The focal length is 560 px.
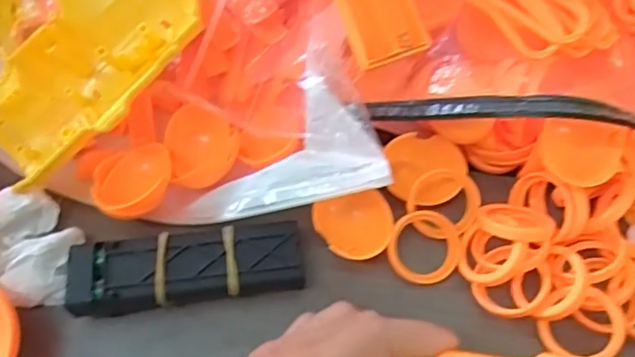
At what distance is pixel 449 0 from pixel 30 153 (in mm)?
225

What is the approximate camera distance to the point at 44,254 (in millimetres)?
271

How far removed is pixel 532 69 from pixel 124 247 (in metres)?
0.207

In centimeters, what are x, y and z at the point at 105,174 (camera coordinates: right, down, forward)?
(-10.9, -0.2, 28.8)

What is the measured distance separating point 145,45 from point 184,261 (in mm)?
114

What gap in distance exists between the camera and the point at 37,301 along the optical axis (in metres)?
0.272

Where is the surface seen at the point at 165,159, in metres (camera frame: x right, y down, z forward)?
(-0.078, -0.010, 0.287)

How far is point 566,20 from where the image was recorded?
24.2 cm

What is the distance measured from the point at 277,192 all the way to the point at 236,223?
26mm

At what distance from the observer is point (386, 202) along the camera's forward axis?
0.279 meters

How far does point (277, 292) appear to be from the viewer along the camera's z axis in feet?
0.913

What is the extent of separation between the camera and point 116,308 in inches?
10.24

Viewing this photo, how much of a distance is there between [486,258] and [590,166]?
64 mm

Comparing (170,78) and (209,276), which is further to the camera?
(170,78)

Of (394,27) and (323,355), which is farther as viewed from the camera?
(394,27)

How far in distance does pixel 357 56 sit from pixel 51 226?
0.590ft

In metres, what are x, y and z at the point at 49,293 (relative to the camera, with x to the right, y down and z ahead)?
(-0.130, 0.056, 0.273)

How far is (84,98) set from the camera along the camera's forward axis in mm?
298

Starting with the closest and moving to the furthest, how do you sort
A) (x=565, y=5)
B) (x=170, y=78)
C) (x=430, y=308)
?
(x=565, y=5) < (x=430, y=308) < (x=170, y=78)

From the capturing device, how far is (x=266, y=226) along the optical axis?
0.902 feet

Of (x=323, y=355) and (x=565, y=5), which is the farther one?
(x=565, y=5)

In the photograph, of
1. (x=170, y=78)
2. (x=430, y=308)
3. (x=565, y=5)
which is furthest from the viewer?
(x=170, y=78)

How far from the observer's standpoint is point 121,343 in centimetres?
26.9
